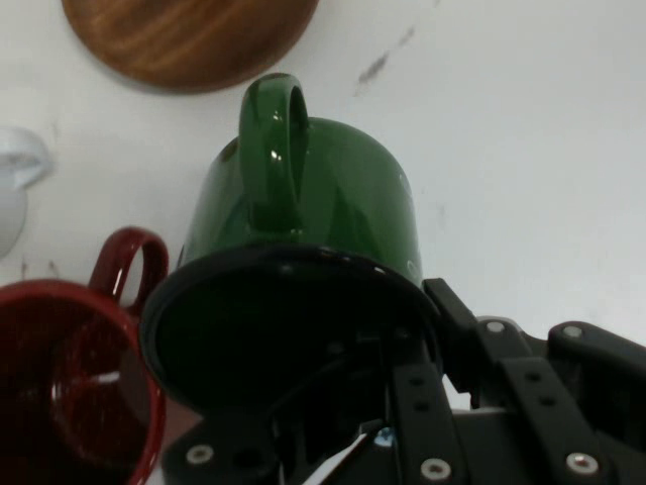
Estimate depth: point (x=309, y=55).
(a) 0.62 meters
(b) 0.33 meters
(b) 0.33 meters
How far is point (x=166, y=212) from me, looking through this camera?
(a) 0.32 meters
(b) 0.56 meters
(a) 0.32 meters
If you stretched a string from point (x=561, y=174) straight to point (x=48, y=303), how long would it be?
(a) 0.39 meters
(b) 0.24 meters
(b) 0.24 meters
From the camera, how far is point (x=497, y=460)?
(a) 0.05 meters
(b) 0.10 meters
(c) 0.03 meters
(d) 0.07 meters
(b) 0.10 meters
How far does the camera sit from point (x=48, y=303)?
(a) 0.24 meters
(b) 0.40 meters
(a) 0.24 meters
